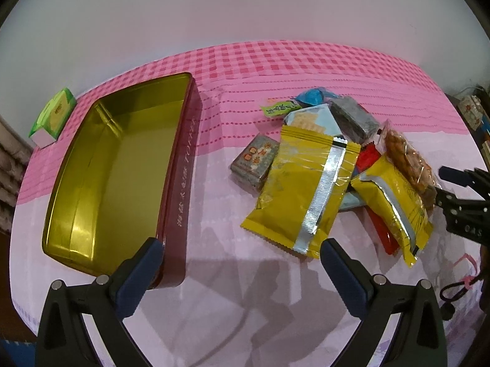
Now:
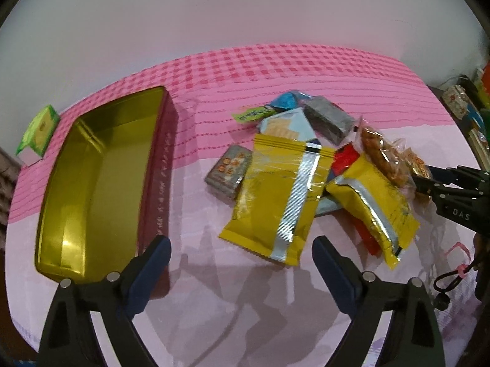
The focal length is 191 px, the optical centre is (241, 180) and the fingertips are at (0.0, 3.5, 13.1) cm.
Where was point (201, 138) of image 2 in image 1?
[226, 127]
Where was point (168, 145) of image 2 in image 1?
[192, 131]
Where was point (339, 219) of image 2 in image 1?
[361, 216]
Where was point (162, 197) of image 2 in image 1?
[185, 182]
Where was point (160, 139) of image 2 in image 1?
[185, 124]
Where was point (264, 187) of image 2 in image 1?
[291, 178]
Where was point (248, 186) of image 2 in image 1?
[275, 176]
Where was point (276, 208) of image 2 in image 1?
[302, 199]
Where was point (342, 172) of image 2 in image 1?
[365, 169]
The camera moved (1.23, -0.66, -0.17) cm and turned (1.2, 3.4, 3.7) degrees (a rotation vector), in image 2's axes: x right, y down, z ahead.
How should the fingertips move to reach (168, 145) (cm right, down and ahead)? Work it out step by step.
Same point in image 1: (192, 131)
Lens distortion: small
Corrected for the turn = (192, 131) rotated by (-1.2, -3.4, -3.7) degrees = (177, 138)
Shift in x = 177 - 168 = 9 px, too small to triangulate
Depth ≈ 19.6 cm
Right of the camera ≈ -8.0 cm
Down from the camera ≈ -3.9 cm
From the fingertips = (right, down, depth) - fingertips = (-8.0, -3.9, 19.6) - (0.0, 3.5, 13.1) = (-8.0, -7.4, 6.5) cm
Would the fingertips close on that exact spot? no
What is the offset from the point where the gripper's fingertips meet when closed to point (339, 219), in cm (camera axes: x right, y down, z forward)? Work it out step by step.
Same point in image 1: (361, 216)
Lens distortion: too large to triangulate
Depth ≈ 16.3 cm
Right of the camera ≈ 9.4 cm
Down from the camera ≈ 3.8 cm
From the fingertips = (right, down, depth) - fingertips = (9.4, 3.8, 16.3) - (0.0, 3.5, 13.1) = (9.4, 0.3, 3.2) cm
Would the fingertips close on that exact spot? no
